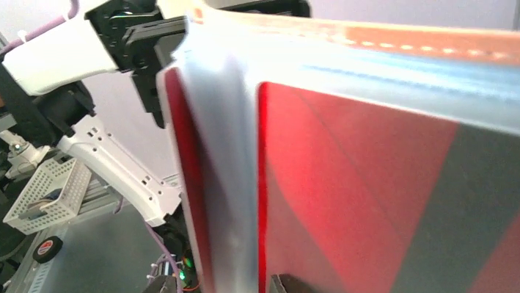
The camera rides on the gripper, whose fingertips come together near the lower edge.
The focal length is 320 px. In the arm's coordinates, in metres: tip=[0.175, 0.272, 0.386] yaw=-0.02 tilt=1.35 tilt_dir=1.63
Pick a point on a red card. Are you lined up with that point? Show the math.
Red card: pixel (348, 213)
Spot straight below the gripper: below the picture
Gap right in the picture ≈ 0.039 m
Gap up in the picture ≈ 0.004 m
Picture right, in the arm's axes = (cos(yaw), sin(yaw)) = (cos(-0.02), sin(-0.02)) = (1.000, -0.020)
Picture up, in the arm's axes = (-sin(yaw), cos(yaw)) = (0.020, 1.000)
Move = gap right × picture right + gap up × picture up = 0.039 × (1.000, -0.020) + 0.004 × (0.020, 1.000) = (0.039, 0.003) m
New position = tip + move = (0.175, 0.272) + (0.039, 0.003) = (0.214, 0.275) m
Length of the move = √(0.039² + 0.003²) = 0.039 m
Lined up (within 0.02 m)? 0.039 ≥ 0.02, so no
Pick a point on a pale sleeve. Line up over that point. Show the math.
Pale sleeve: pixel (219, 213)
Spot straight below the gripper: below the picture
Gap right in the picture ≈ 0.002 m
Gap up in the picture ≈ 0.021 m
Picture right, in the arm's axes = (cos(yaw), sin(yaw)) = (cos(-0.02), sin(-0.02)) = (1.000, -0.020)
Picture up, in the arm's axes = (-sin(yaw), cos(yaw)) = (0.020, 1.000)
Move = gap right × picture right + gap up × picture up = 0.002 × (1.000, -0.020) + 0.021 × (0.020, 1.000) = (0.002, 0.021) m
New position = tip + move = (0.175, 0.272) + (0.002, 0.021) = (0.177, 0.293) m
Length of the move = √(0.002² + 0.021²) = 0.021 m
Lined up already (within 0.02 m)? 0.021 ≥ 0.02, so no
